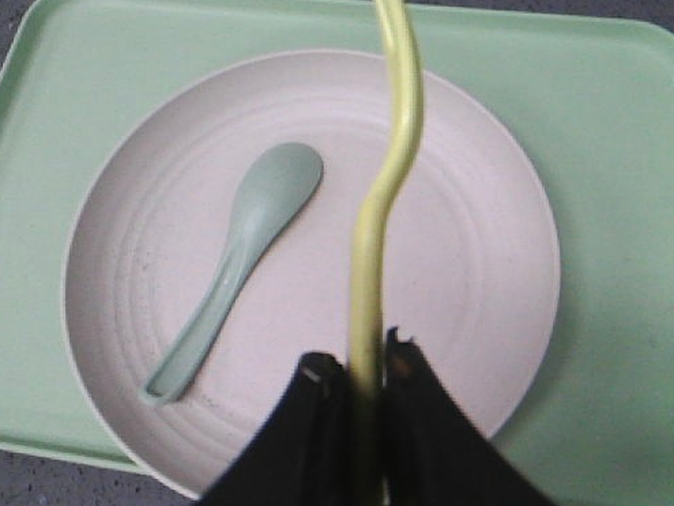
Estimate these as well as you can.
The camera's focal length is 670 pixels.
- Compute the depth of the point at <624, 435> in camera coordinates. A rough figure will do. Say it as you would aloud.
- Thirty centimetres
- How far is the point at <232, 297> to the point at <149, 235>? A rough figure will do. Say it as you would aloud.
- Six centimetres
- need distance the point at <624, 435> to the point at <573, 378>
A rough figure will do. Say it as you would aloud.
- Three centimetres
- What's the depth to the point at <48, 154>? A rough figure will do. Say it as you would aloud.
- Thirty-seven centimetres
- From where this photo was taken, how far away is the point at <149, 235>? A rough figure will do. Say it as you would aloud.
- Thirty-four centimetres
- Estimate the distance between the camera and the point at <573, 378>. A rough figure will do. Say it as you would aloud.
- Thirty-one centimetres
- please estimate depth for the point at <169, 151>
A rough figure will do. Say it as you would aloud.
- Thirty-five centimetres
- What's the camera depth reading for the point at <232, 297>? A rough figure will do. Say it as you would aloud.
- Thirty-three centimetres
